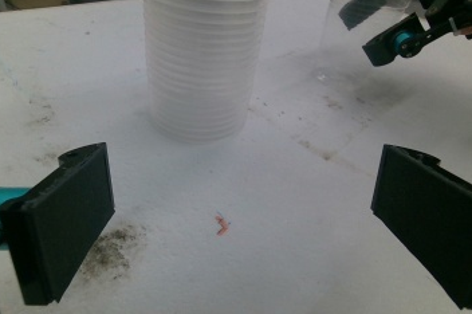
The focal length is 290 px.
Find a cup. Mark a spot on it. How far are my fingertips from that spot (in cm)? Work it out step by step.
Where the fingertips would meet: pixel (242, 169), depth ≈ 11.2 cm
Cup: pixel (203, 24), depth ≈ 14.2 cm
Ahead = object depth − fingertip depth = 14.2 − 11.2 = 3.0 cm
Right of the fingertips ≈ -1.6 cm
Down from the fingertips ≈ -6.9 cm
Total distance = √(ahead² + right² + down²) = √(3.0² + (-1.6)² + (-6.9)²) = 7.7 cm
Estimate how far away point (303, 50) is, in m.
0.338
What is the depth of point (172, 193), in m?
0.153
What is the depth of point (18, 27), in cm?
29.7
